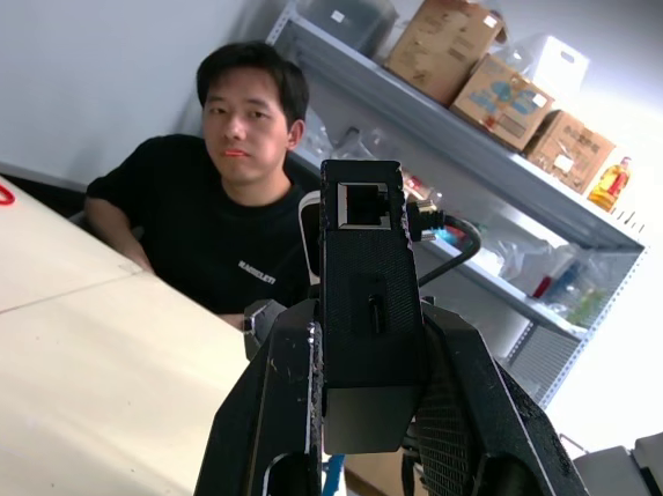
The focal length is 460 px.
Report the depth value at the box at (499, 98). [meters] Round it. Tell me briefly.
The box at (499, 98) sits about 1.4 m away.
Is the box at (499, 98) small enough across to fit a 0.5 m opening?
Yes
